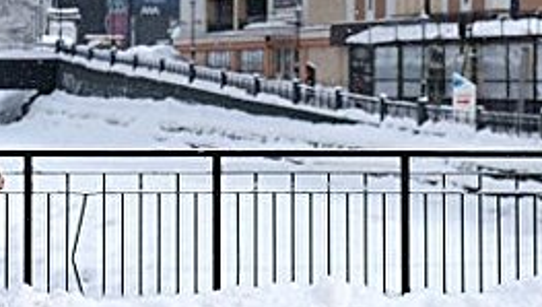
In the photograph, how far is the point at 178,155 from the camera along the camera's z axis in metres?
12.5

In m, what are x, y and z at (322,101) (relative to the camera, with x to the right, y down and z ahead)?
(1.62, -1.63, 56.84)

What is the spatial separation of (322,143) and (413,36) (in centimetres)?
1288

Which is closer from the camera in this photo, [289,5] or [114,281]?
[114,281]

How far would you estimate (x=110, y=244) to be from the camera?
32318mm

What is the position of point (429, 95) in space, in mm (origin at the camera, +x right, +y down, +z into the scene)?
(5577, -2038, 63823)

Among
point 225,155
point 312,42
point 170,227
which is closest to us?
point 225,155

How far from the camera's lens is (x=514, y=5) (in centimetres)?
5952

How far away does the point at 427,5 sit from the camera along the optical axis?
66.2 meters

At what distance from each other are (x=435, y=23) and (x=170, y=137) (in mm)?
10273

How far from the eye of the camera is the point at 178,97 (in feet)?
222

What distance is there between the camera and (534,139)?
4471cm

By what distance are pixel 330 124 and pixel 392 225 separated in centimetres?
1809

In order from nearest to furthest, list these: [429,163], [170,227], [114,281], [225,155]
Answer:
[225,155], [114,281], [170,227], [429,163]

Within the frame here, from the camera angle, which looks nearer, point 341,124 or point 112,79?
point 341,124

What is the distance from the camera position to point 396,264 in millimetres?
29845

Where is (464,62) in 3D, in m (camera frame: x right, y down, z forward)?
(6.57, -3.09, 61.65)

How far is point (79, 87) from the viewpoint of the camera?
250ft

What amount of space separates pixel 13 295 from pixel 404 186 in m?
3.17

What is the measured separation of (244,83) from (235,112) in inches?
52.0

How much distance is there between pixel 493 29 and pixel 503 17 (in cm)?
61

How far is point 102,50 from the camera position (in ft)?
250

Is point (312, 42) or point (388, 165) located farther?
point (312, 42)
